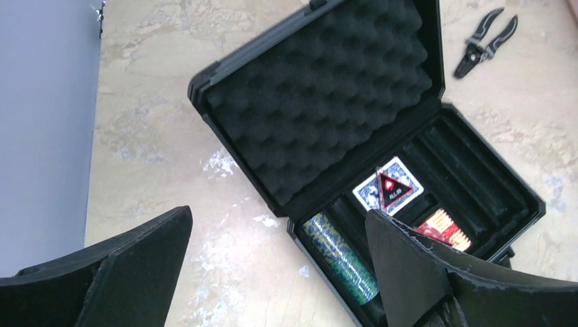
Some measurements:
1. Give the depth of the surface at (433,146) relative to the camera.
a. 319mm b. 217mm c. 468mm
c
2. Camera distance of the surface at (234,310)?
a. 432mm b. 240mm
a
3. what depth is the surface at (473,222) at
a. 454mm b. 219mm
a
4. Report the point-to-point distance between the surface at (433,146) and the surface at (119,220).
a. 513mm b. 836mm
a
5. How far is the surface at (473,222) away from the surface at (234,310)?
a. 57mm b. 205mm c. 108mm d. 388mm
d
6. What is the depth value of the surface at (119,220)?
a. 789mm b. 1347mm c. 462mm
c
